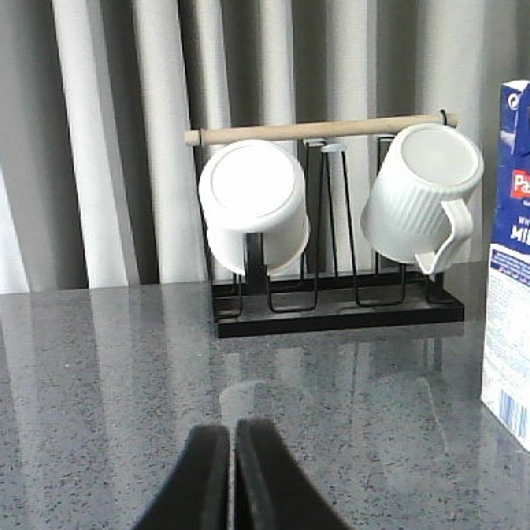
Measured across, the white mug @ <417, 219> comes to 3.2 inches.
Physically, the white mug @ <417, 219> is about 4.7 inches in length.
